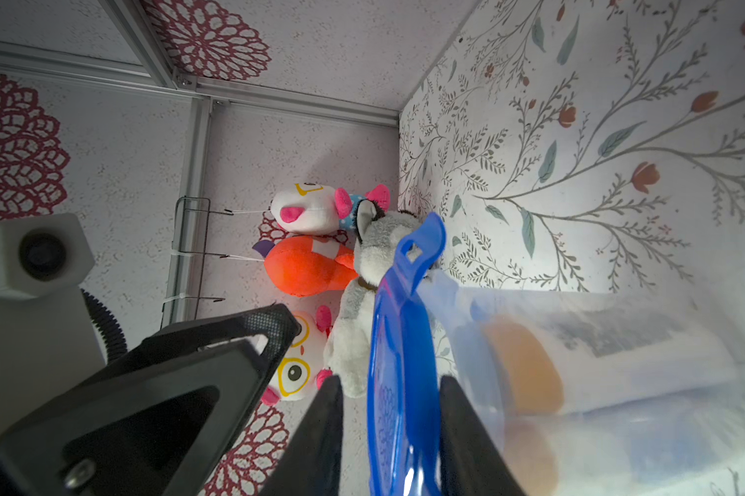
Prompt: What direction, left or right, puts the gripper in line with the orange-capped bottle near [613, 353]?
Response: right

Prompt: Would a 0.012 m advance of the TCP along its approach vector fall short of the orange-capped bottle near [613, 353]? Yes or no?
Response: yes

